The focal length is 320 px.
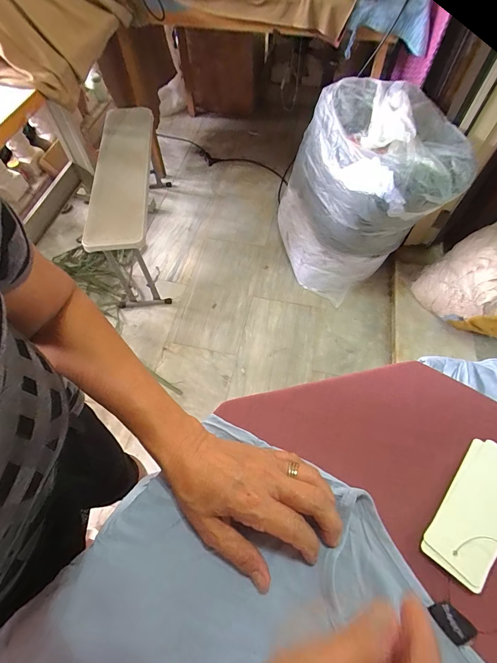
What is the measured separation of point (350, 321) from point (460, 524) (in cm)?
115.8

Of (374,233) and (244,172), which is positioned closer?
(374,233)

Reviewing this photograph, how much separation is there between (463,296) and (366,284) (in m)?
0.380

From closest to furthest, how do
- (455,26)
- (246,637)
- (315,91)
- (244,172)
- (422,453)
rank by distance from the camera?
(246,637)
(422,453)
(455,26)
(244,172)
(315,91)

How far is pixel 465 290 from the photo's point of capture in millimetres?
1145

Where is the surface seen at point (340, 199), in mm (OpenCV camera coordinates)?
(321, -459, 1117)

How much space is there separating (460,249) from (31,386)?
1.489m

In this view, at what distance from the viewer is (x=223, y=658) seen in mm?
236

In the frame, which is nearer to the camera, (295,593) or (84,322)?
(295,593)

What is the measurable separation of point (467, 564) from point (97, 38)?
143.0cm

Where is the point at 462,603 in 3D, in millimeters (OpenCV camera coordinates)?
(161, 204, 242)

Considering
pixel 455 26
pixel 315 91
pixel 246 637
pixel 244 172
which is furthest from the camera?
pixel 315 91

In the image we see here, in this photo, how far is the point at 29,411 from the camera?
200mm

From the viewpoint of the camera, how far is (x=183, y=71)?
187.8 centimetres

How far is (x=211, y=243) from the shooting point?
1.595 m

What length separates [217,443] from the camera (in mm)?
292

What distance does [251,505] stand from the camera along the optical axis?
245 millimetres

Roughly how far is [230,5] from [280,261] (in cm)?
91.9

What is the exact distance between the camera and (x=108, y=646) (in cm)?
24.8

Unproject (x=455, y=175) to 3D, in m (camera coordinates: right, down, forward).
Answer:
(0.657, -0.496, 1.024)

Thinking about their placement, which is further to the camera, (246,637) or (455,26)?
(455,26)

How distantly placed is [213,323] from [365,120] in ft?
3.013

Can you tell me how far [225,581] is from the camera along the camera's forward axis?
263 mm
